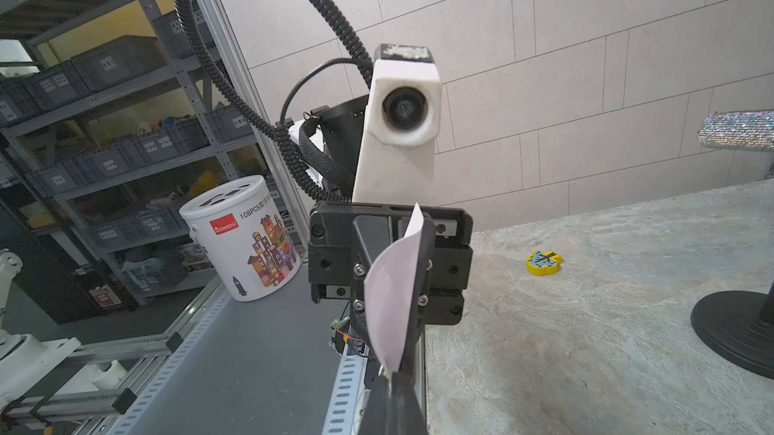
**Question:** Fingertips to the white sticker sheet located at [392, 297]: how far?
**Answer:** 27 millimetres.

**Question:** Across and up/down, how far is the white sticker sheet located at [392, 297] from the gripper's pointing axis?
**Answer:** 1 millimetre to the right, then 24 millimetres up.

